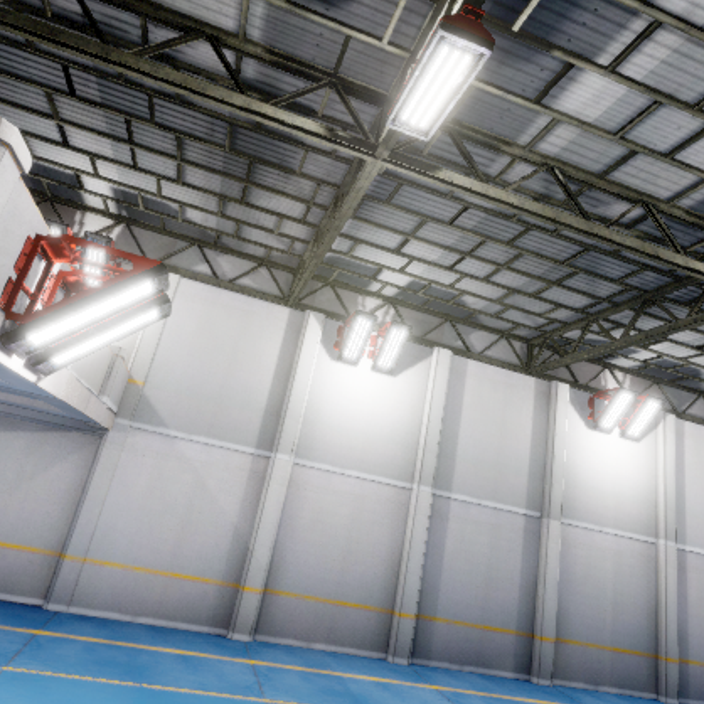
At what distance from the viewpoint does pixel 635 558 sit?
16.3m

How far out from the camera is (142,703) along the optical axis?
27.2 feet

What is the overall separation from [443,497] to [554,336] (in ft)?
18.6

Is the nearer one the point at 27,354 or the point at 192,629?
the point at 27,354

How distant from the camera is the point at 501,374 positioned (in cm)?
1629

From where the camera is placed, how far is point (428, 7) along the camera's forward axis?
21.3ft

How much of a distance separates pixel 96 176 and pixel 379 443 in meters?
9.64

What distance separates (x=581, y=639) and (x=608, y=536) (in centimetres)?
286

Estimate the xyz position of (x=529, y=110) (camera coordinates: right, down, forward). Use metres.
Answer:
(2.68, -3.65, 7.80)

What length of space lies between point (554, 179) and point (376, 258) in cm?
560

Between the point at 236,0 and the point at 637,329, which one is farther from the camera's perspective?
the point at 637,329

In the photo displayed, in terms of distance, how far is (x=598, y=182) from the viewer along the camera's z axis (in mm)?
8831

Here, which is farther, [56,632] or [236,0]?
[56,632]

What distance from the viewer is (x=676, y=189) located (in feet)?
29.1

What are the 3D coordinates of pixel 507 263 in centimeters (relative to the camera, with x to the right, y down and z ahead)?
(362, -209, 1233)

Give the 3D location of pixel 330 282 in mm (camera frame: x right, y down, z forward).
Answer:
(-593, -2061, 15374)

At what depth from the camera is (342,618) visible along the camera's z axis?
44.7ft

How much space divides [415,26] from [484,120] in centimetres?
199

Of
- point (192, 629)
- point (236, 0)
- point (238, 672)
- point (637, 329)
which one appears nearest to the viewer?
point (236, 0)

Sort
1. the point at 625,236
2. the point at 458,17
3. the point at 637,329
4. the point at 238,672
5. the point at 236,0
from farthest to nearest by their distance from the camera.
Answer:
the point at 637,329
the point at 238,672
the point at 625,236
the point at 236,0
the point at 458,17

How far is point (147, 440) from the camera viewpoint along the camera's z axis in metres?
13.2

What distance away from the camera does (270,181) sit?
436 inches

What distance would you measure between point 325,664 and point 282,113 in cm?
1119
